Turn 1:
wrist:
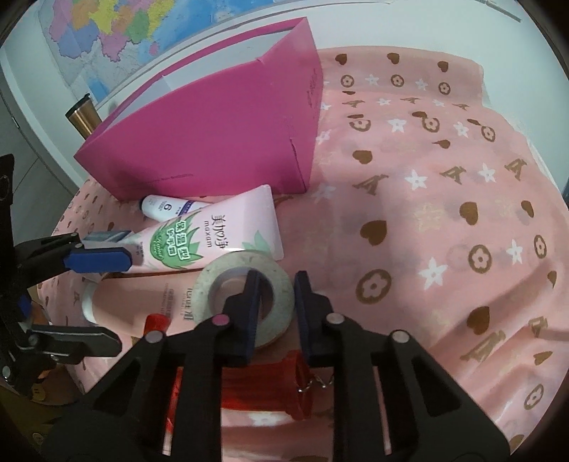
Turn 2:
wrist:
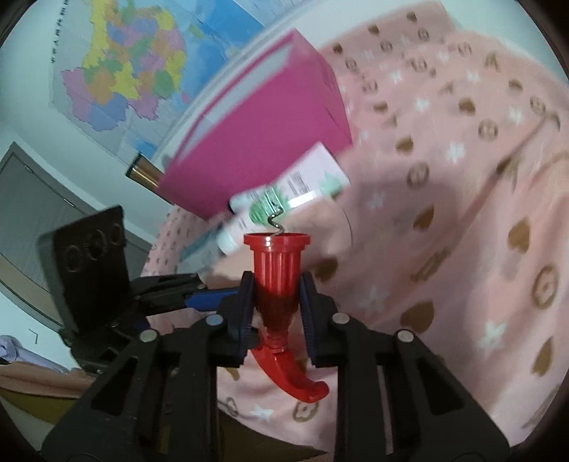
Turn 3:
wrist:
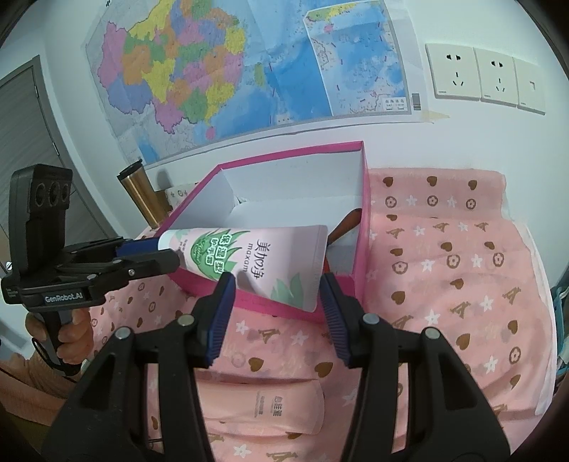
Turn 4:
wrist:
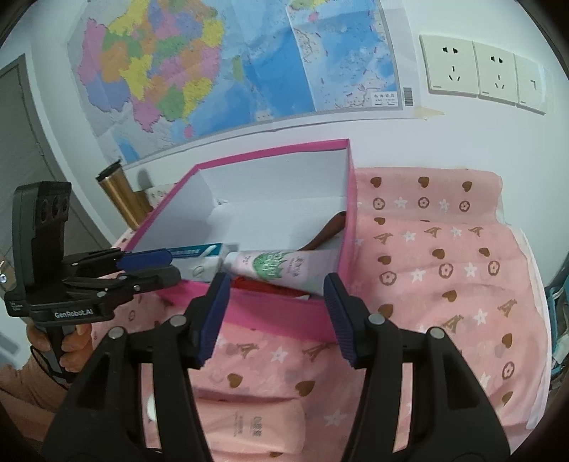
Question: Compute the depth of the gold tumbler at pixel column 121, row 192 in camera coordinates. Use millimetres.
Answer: approx. 464 mm

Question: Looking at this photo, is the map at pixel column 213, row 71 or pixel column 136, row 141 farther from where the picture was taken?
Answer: pixel column 136, row 141

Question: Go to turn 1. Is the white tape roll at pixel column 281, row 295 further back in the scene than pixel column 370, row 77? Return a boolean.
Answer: false

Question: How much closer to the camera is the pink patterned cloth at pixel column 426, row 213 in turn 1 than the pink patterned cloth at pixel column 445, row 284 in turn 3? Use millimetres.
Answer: 72 mm

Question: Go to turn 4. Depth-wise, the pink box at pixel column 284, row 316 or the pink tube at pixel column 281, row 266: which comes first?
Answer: the pink box

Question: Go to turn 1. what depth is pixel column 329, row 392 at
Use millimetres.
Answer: approx. 83 mm

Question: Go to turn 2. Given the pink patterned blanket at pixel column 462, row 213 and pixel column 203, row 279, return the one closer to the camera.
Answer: the pink patterned blanket at pixel column 462, row 213

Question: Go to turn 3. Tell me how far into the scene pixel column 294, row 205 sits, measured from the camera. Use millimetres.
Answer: approx. 413 mm

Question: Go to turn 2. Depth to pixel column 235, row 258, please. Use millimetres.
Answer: approx. 208 mm

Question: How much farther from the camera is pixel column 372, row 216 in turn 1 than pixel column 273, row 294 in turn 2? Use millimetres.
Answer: 29 mm

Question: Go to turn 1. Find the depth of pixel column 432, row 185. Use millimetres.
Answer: approx. 132 mm

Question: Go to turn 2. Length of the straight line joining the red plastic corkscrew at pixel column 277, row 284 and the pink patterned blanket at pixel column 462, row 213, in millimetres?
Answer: approx. 120 mm

